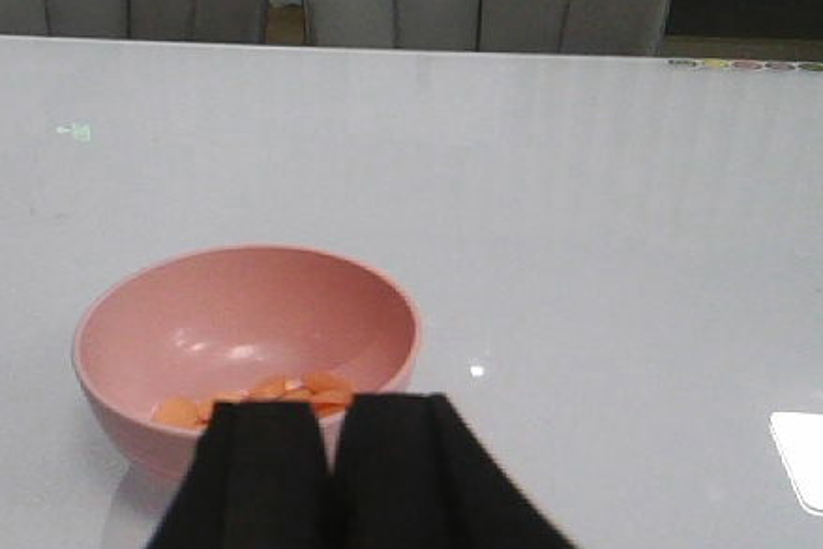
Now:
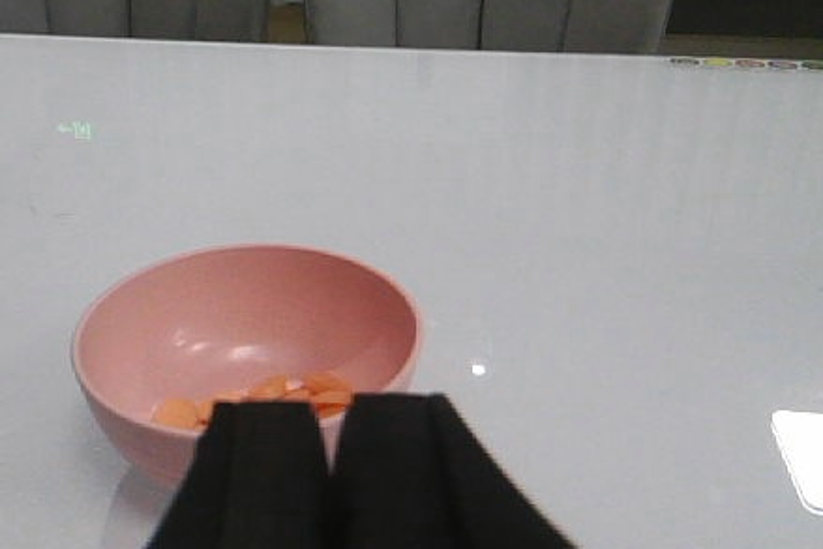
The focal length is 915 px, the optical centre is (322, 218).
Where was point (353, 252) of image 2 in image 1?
[352, 252]
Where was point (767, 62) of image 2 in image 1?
[765, 64]
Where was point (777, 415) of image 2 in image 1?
[775, 415]
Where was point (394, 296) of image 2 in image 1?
[393, 297]
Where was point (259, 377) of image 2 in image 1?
[259, 377]
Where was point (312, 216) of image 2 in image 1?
[311, 217]
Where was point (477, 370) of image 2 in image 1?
[475, 370]
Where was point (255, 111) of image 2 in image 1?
[255, 112]
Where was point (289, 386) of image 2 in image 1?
[288, 386]
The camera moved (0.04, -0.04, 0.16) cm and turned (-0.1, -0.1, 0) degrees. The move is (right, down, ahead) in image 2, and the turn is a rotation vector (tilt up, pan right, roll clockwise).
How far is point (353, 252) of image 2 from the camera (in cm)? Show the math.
Same point in image 1: (352, 252)
Lens distortion: small
Without the rotation = (352, 252) rotated by (0.1, 0.1, 0) degrees = (354, 250)
Parallax in y = 250 − 252 = -2 px, too small to triangulate
Estimated depth ≈ 53.4 cm
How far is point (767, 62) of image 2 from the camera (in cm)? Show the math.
Same point in image 1: (765, 64)
Lens distortion: small
Without the rotation = (765, 64) rotated by (0.1, 0.1, 0) degrees = (767, 62)
Parallax in x = 767 − 767 = 0 px, too small to triangulate
Estimated depth ≈ 83.3 cm
